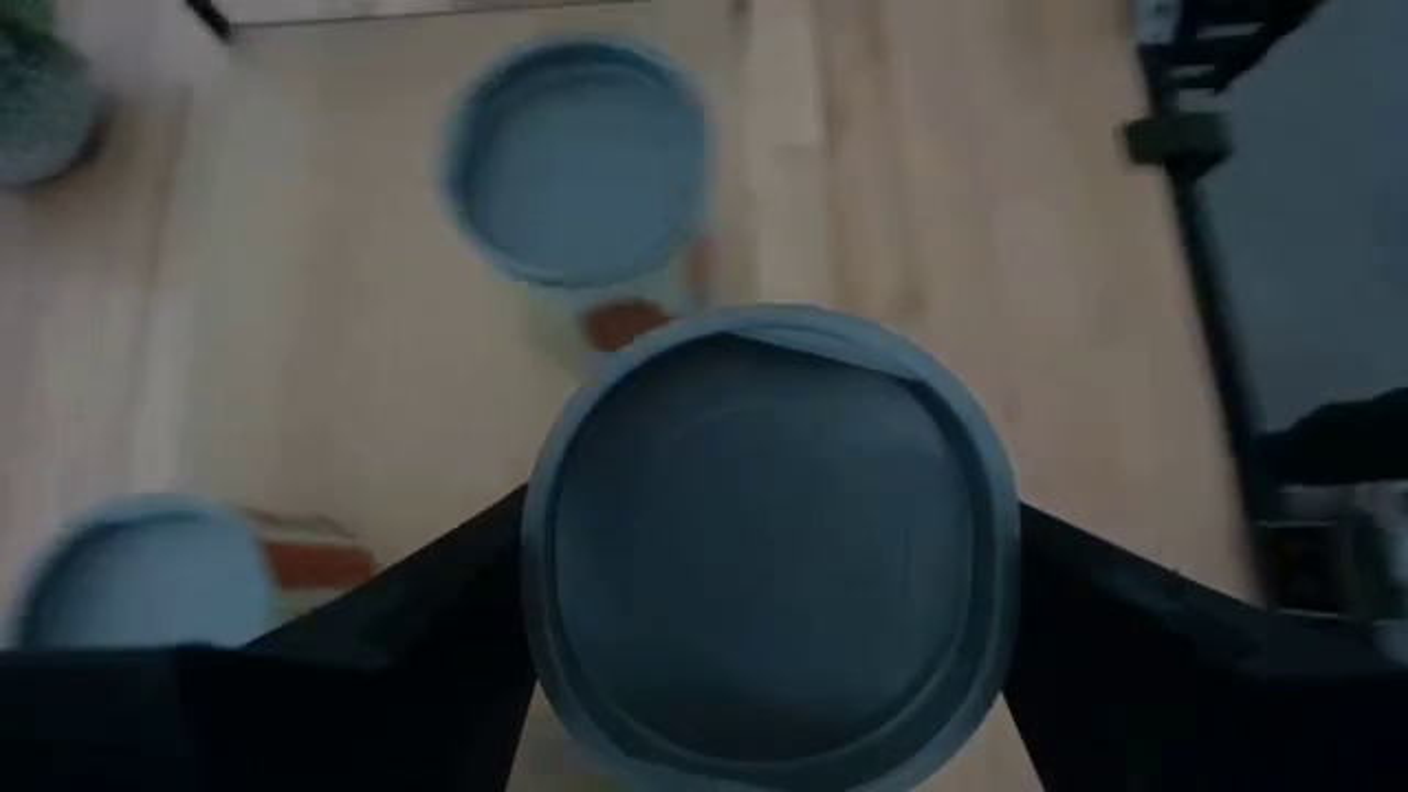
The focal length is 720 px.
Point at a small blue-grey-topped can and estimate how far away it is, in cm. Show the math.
Location: (575, 177)
Endpoints: (442, 179), (705, 204)
Span in pixels = √((705 - 442)² + (204 - 179)²) = 264 px
Real span ≈ 6.2 cm
Depth = focal length × real span / span in pixels = 720 × 6.2 / 264 = 16.9 cm
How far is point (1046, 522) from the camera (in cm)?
9.2
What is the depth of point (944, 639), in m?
0.10
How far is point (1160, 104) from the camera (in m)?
0.42
